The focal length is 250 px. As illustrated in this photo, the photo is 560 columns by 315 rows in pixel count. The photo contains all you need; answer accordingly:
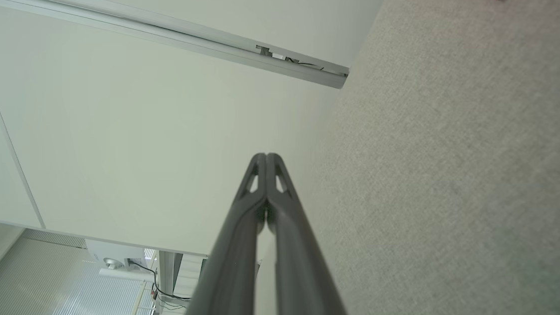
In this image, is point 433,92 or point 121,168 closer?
point 433,92

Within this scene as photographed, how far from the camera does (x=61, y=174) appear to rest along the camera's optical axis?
0.90 m

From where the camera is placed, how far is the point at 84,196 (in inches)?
38.48

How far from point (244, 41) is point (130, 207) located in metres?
0.85

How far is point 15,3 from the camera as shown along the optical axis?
1.781 feet

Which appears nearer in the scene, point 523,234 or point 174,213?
point 523,234

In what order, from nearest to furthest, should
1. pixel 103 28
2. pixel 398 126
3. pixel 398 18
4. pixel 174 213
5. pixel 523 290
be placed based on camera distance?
pixel 523 290 → pixel 398 126 → pixel 398 18 → pixel 103 28 → pixel 174 213

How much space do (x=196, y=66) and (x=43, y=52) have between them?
0.44m

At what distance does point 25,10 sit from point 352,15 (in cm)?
83.5

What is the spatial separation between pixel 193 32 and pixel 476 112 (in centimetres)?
63.7

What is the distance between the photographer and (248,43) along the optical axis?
2.048ft

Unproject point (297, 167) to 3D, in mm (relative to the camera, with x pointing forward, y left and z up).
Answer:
(878, -61, -31)

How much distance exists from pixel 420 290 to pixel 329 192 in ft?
0.58

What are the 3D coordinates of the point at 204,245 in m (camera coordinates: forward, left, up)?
(1.191, 0.366, -0.426)

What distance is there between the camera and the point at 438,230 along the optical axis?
0.567 ft

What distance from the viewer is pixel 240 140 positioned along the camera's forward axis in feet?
2.66

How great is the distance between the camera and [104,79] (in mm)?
675

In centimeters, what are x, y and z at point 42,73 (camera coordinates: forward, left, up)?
(66.0, 70.2, 24.6)

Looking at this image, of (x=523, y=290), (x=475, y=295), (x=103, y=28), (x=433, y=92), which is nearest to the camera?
(x=523, y=290)

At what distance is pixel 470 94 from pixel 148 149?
887mm

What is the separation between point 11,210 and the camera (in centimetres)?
101.0

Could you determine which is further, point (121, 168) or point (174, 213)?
point (174, 213)

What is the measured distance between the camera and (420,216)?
0.19 m
